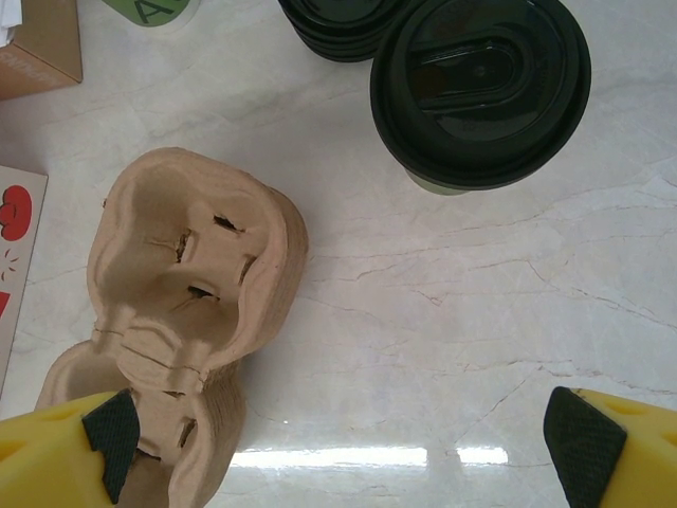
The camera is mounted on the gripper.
If the brown pulp cup carrier seen at (181, 275) slid steadily rightward across the picture while the takeout coffee seen at (478, 89) stayed put, would their side-to-side gap shrink at first?
yes
If a flash went off at the camera, which object would its light reach first, the takeout coffee seen at (478, 89) or the brown pulp cup carrier seen at (181, 275)?
the takeout coffee
If the brown pulp cup carrier seen at (181, 275) gets towed away from the middle of the image, which side goes last, right or left?
right
Sideways bump of the takeout coffee seen at (478, 89) with the gripper: trailing edge is right or left, camera view?
left
